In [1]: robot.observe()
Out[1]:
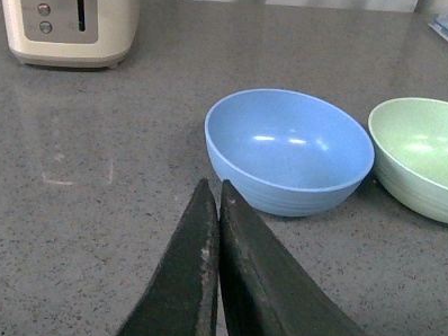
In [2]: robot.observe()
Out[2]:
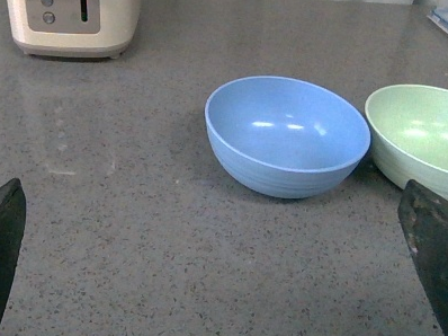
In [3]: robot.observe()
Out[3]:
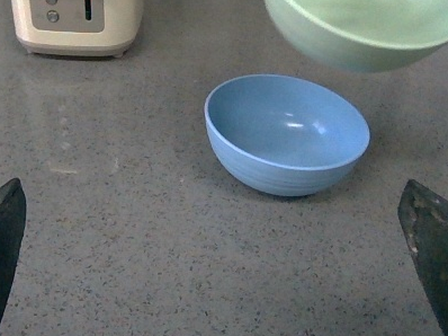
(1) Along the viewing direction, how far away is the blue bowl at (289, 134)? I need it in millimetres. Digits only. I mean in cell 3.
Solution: 415
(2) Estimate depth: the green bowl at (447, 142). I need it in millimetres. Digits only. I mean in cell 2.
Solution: 412
